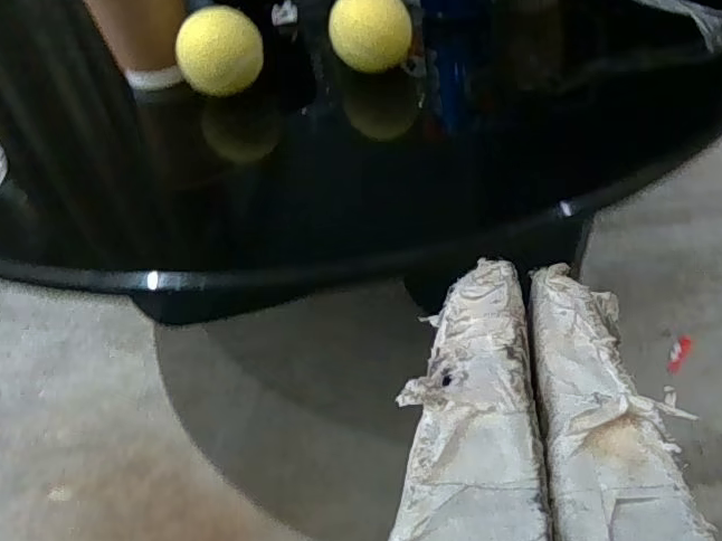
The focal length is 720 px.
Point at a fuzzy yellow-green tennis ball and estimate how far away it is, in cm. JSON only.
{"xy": [371, 30], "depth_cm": 56.2}
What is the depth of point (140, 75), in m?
0.60
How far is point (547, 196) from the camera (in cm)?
47.9
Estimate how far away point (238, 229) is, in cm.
47.3
